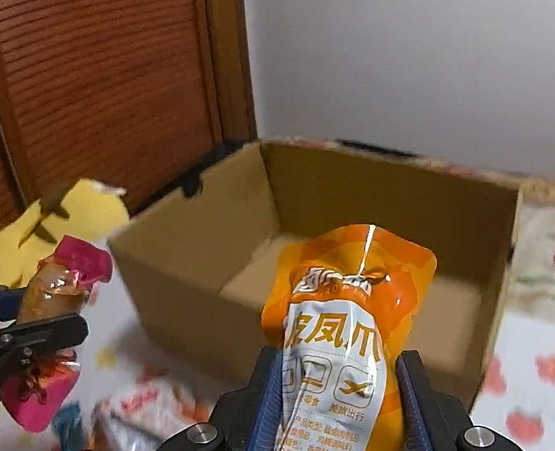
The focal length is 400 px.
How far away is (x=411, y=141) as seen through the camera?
203.0 cm

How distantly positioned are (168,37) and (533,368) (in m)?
1.177

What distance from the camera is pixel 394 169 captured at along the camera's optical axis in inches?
15.60

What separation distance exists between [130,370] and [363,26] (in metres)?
1.960

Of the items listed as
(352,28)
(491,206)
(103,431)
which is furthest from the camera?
(352,28)

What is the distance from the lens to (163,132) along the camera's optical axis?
113.9 centimetres

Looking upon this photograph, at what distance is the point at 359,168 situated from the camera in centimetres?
42.0

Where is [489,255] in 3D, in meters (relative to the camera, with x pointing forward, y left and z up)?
(0.373, -0.218, -0.029)

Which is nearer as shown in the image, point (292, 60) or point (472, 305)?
point (472, 305)

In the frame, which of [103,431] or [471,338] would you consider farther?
[471,338]

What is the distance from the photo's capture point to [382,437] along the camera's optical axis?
93mm

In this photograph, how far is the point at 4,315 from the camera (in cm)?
20.9

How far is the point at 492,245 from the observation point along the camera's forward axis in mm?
365

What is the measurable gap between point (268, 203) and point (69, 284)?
0.310 metres

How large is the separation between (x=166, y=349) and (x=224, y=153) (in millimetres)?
1012

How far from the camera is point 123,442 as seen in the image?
0.267 meters

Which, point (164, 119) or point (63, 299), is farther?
point (164, 119)

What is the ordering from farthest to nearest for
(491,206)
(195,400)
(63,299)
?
1. (491,206)
2. (195,400)
3. (63,299)

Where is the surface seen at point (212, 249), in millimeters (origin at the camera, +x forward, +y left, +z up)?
(432, 71, -25)

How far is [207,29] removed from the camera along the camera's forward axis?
116.6cm

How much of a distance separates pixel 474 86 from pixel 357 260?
1.940 meters

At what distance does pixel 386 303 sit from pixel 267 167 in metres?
0.385

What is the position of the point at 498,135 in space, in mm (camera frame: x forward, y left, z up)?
(1747, -1082, 473)
